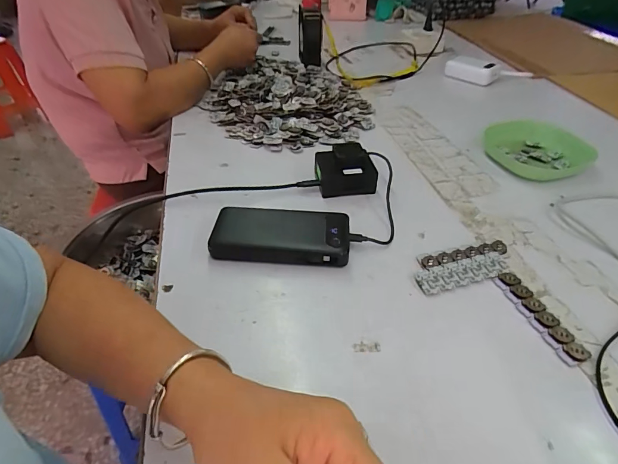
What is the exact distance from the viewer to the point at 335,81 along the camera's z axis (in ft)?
2.67

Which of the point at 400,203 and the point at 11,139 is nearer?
the point at 400,203

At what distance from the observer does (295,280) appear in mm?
420

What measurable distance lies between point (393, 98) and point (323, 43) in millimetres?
260

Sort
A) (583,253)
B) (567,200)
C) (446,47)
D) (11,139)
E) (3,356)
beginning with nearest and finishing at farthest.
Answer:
(3,356) < (583,253) < (567,200) < (446,47) < (11,139)

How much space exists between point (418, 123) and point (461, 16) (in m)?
0.97

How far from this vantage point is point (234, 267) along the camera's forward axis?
434 mm

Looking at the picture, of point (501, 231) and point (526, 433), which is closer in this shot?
point (526, 433)

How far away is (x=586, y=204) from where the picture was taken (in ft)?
1.74

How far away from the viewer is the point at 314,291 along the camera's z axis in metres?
0.41

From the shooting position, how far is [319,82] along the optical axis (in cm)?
82.5

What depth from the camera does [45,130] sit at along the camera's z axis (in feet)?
7.29

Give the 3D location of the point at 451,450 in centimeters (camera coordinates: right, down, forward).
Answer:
(10.8, 16.6, 29.3)

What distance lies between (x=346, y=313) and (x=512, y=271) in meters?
0.20

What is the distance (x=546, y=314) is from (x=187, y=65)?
2.305 feet

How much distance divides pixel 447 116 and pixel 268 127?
1.502ft

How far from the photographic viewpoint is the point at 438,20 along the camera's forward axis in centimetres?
140.6

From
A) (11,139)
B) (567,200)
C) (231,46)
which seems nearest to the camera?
(567,200)

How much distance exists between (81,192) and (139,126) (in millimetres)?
1367

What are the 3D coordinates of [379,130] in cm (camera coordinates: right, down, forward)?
(12.7, -18.2, 69.1)

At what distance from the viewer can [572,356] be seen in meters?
0.35

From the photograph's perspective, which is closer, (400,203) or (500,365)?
(500,365)

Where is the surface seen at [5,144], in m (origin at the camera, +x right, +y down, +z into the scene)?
(-1.721, -0.498, 2.186)
